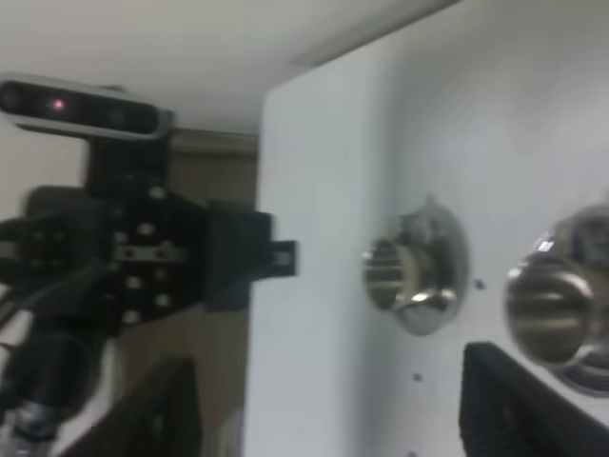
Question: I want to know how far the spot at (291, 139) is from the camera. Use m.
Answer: 0.69 m from the camera.

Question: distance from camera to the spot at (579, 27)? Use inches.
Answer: It's about 13 in away.

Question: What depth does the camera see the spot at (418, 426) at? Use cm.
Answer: About 45 cm.

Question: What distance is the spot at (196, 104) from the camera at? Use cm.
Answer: Estimated at 84 cm.

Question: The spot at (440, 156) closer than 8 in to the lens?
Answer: no

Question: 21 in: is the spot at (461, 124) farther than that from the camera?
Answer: no

